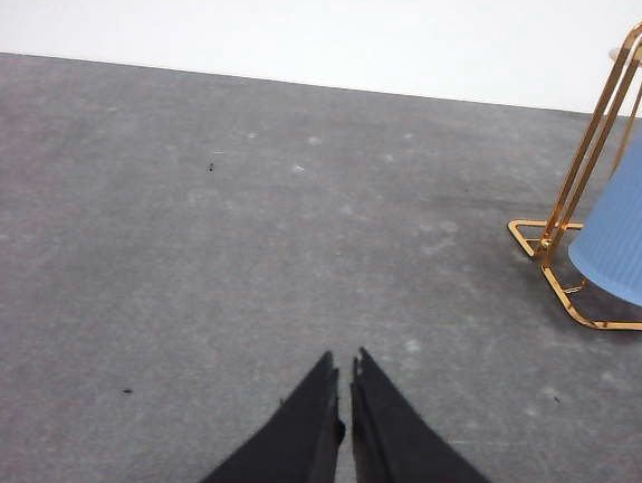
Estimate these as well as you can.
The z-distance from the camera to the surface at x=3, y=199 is 38.0cm.
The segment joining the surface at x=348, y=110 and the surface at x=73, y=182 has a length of 34.4cm.
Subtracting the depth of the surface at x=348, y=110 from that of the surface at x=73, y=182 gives -22.8cm.
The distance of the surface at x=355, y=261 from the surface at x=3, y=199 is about 25.8cm.
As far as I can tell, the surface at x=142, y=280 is 31.9cm from the camera.
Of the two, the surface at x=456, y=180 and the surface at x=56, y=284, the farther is the surface at x=456, y=180.
